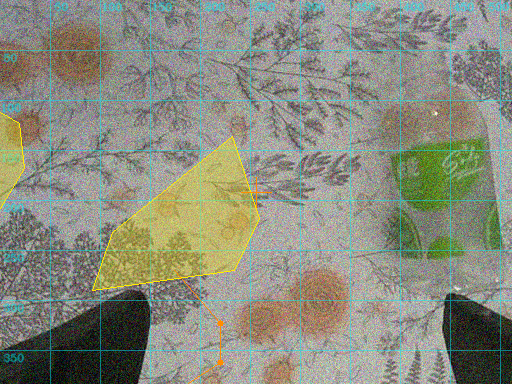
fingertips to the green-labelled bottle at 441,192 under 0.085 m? no
